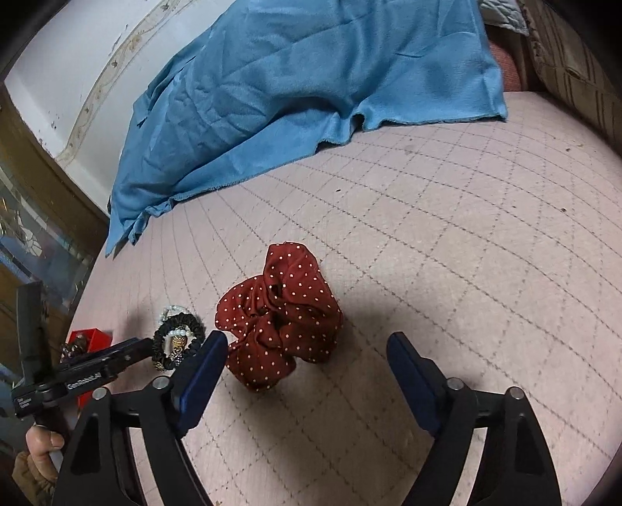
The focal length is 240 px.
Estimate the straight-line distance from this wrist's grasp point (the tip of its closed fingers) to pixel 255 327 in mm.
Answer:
35

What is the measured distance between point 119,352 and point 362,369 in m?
0.205

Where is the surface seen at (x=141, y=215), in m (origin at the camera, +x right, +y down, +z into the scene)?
(-0.416, -0.132, 0.484)

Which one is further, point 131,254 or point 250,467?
point 131,254

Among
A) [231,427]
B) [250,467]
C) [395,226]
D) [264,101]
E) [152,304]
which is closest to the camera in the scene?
[250,467]

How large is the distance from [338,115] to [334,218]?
0.221m

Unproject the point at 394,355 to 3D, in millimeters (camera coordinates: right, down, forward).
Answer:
(39, 38, 96)

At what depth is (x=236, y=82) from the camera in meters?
0.276

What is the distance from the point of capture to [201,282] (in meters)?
0.245

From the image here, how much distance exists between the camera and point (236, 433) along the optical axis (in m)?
0.133

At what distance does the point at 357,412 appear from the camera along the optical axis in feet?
0.374

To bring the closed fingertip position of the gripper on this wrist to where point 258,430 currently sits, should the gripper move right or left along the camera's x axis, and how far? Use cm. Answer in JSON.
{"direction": "left", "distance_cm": 3.3}

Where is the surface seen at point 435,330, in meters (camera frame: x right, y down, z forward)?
(0.073, 0.035, 0.119)

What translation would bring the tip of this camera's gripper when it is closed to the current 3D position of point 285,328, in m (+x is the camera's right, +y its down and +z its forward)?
(-0.014, -0.002, 0.006)

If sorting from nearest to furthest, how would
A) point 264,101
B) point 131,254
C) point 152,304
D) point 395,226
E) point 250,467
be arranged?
point 250,467 < point 395,226 < point 152,304 < point 264,101 < point 131,254

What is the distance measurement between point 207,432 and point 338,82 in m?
0.432

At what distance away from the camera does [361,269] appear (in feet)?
0.544

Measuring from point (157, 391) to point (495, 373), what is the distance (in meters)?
0.153

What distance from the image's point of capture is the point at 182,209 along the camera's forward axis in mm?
420

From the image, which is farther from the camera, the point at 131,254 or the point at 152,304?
the point at 131,254

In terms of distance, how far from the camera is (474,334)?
0.345 ft

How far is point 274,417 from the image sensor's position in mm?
132

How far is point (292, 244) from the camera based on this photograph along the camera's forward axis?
0.510 ft

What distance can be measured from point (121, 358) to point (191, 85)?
1.383ft

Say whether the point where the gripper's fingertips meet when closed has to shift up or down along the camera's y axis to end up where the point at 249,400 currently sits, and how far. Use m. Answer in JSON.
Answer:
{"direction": "down", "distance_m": 0.056}

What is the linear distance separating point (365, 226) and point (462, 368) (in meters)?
0.128

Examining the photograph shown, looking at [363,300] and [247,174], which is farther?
[247,174]
